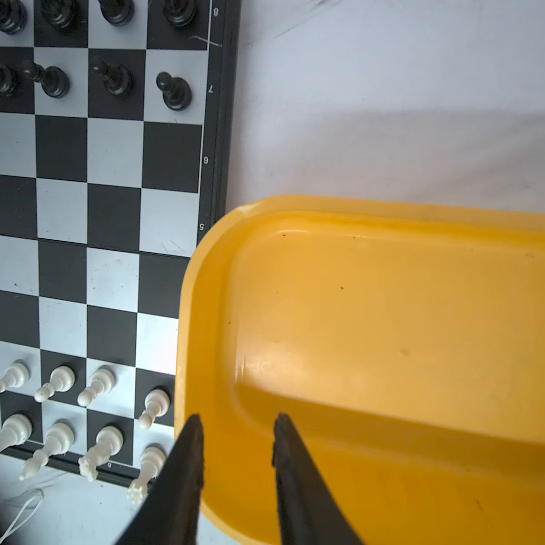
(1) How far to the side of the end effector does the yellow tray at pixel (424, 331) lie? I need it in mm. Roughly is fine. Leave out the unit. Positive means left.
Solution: -115
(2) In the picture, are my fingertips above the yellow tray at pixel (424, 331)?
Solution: Nope.
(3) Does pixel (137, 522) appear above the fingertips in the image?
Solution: Nope.
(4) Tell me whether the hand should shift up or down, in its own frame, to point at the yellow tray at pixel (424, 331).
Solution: down
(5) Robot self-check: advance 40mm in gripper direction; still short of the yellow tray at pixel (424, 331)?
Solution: Yep.
